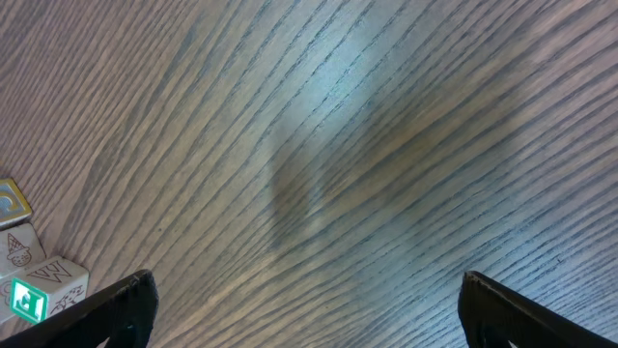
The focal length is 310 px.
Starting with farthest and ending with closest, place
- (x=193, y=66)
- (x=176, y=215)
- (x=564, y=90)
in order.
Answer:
(x=176, y=215) > (x=193, y=66) > (x=564, y=90)

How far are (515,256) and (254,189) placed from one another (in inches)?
5.68

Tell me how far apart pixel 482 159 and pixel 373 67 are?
0.07 metres

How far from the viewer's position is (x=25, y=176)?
0.23 meters

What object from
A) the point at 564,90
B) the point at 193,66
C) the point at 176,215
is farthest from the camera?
the point at 176,215

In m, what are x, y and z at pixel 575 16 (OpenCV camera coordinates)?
(0.116, -0.067, 0.133)

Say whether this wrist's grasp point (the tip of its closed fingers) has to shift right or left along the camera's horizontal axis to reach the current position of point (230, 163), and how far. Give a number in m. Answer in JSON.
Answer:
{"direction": "left", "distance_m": 0.045}

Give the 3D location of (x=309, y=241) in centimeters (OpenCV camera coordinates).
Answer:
(0.2, 4.0, 18.4)

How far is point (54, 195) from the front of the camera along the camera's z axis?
224mm

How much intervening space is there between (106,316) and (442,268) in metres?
0.16

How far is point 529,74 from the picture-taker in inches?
5.56

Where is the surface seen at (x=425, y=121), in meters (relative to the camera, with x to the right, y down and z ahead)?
(0.059, -0.026, 0.156)

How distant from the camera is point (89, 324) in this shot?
67 mm

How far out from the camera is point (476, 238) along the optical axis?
162 mm

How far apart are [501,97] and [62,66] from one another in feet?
0.84

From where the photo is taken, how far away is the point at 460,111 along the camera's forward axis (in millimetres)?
151

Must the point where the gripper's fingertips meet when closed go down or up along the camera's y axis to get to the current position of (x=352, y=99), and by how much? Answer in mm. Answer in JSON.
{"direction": "up", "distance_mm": 73}

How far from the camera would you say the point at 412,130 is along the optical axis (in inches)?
6.22

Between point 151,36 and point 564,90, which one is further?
point 151,36

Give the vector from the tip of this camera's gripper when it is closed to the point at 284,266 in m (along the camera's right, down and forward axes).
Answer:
(-0.013, 0.022, 0.097)

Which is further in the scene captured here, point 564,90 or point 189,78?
point 189,78

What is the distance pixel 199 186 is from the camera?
0.635 feet

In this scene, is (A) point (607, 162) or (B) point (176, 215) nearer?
(A) point (607, 162)

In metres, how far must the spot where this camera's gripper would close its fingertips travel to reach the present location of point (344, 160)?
0.09

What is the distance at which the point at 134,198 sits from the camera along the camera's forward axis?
0.21m

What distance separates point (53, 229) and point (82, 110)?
0.10m

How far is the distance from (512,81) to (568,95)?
24 millimetres
